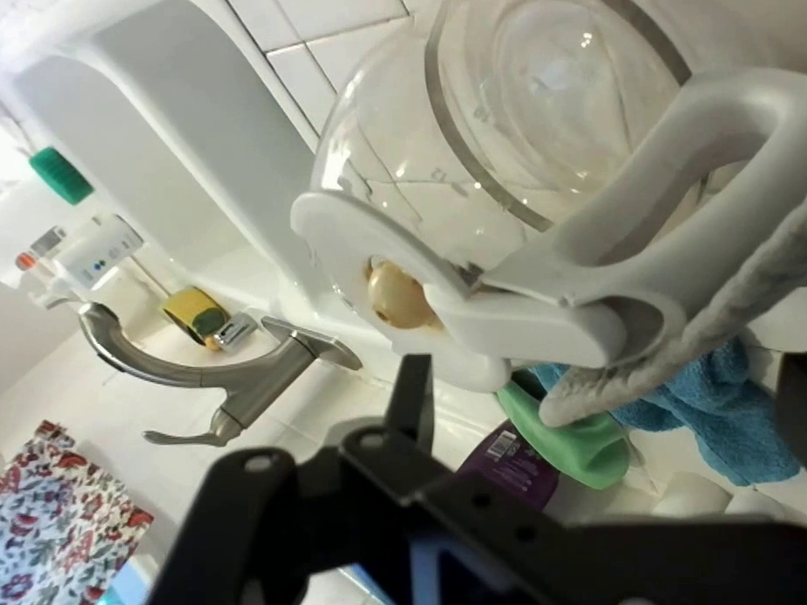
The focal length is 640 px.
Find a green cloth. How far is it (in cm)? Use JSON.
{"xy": [571, 440], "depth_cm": 51.0}
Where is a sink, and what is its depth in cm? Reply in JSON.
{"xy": [189, 126], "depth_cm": 79.4}
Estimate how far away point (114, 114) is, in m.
0.91
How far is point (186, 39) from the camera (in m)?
0.78
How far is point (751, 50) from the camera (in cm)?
24.2
